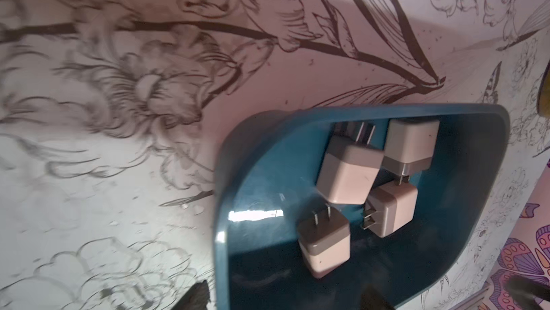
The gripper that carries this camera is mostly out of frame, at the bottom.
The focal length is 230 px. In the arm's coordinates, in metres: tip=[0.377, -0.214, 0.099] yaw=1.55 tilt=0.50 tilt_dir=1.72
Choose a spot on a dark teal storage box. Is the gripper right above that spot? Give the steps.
Dark teal storage box: at (271, 285)
Where the gripper would land: (229, 201)
Gap right in the picture ≈ 0.026 m
Gap up in the picture ≈ -0.082 m
Picture right, in the arm's axes = (cos(yaw), sin(yaw)) = (cos(1.55), sin(1.55)) = (0.021, 1.000)
Picture up, in the arm's axes = (-sin(yaw), cos(yaw)) = (-1.000, 0.021)
Move = gap right · picture right + gap up · picture up = 0.026 · (0.021, 1.000) + (-0.082) · (-1.000, 0.021) = (0.083, 0.024) m
Goal = tip + move = (0.377, -0.214) + (0.083, 0.024) = (0.460, -0.190) m
Distance to move = √(0.083² + 0.024²) = 0.086 m
Lined up (within 0.02 m)? 0.086 ≥ 0.02, so no
